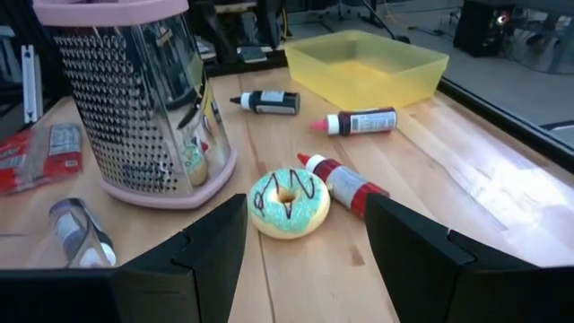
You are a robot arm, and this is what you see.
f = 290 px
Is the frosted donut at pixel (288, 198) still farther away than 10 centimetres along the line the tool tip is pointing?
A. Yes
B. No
A.
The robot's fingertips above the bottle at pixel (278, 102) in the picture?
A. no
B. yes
A.
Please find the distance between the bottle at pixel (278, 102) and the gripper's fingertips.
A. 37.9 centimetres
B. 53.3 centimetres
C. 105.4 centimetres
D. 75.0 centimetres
A.
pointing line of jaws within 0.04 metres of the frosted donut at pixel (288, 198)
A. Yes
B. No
B.
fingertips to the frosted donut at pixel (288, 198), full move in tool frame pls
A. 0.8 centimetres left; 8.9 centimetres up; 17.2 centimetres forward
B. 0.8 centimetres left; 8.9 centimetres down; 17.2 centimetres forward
B.
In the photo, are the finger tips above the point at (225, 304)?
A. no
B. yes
B.
